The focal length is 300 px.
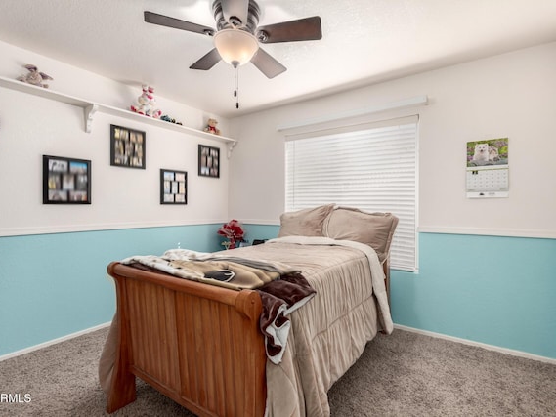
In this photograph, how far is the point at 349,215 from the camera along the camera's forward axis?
2.82 metres

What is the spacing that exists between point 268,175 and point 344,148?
1074 millimetres

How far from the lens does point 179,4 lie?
182cm

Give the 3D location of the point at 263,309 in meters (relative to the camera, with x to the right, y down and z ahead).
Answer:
(-0.06, 0.40, 1.16)

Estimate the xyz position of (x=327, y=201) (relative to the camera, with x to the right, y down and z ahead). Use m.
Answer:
(0.57, -0.08, 3.38)

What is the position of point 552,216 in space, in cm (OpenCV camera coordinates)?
(209, 6, 228)

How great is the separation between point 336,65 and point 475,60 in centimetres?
117

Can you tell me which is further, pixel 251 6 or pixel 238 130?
pixel 238 130

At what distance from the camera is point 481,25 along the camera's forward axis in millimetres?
2068

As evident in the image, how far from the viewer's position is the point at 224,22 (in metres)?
1.77

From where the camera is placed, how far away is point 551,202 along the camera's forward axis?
2281mm

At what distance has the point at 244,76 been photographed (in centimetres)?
281

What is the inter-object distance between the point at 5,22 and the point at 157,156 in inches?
61.9

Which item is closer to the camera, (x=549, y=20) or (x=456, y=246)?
(x=549, y=20)

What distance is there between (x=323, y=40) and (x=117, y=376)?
2618 millimetres

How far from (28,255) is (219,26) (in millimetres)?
2307

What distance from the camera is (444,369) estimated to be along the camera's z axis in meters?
2.15

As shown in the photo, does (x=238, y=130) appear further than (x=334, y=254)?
Yes

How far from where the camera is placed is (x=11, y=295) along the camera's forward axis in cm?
228

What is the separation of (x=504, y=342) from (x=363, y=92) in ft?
8.53

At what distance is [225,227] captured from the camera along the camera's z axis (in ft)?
12.7

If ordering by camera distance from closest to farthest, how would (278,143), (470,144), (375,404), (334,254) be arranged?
(375,404) < (334,254) < (470,144) < (278,143)

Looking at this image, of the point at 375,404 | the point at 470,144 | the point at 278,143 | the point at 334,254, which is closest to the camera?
the point at 375,404
